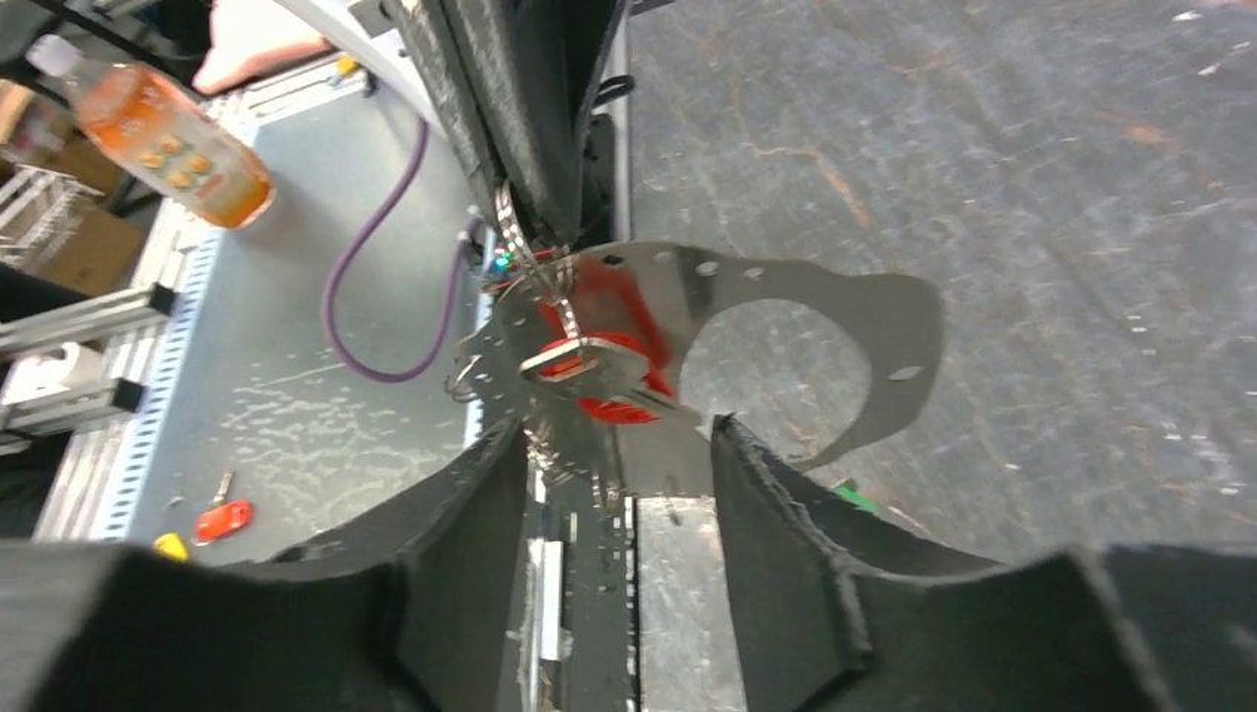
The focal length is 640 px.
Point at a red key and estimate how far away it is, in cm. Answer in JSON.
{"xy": [229, 518], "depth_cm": 50.7}
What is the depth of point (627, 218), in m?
0.502
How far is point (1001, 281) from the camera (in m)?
0.382
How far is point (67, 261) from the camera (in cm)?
209.9
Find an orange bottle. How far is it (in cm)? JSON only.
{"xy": [150, 129], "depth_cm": 56.7}
